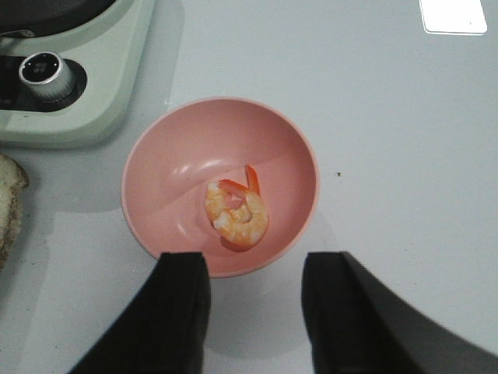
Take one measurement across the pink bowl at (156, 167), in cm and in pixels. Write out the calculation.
Actual size ≈ 13.4 cm
Edge pixels: (130, 154), (311, 216)
Size in pixels = √((311 - 130)² + (216 - 154)²) = 191 px
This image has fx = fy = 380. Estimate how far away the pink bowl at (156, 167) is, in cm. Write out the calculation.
Distance = focal length · actual size / size in pixels = 380 · 13.4 / 191 = 26.7 cm
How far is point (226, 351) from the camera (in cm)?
27.1
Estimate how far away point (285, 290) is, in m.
0.288
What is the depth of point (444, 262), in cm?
29.4
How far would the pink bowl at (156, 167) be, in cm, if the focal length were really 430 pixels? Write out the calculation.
Distance = focal length · actual size / size in pixels = 430 · 13.4 / 191 = 30.2 cm
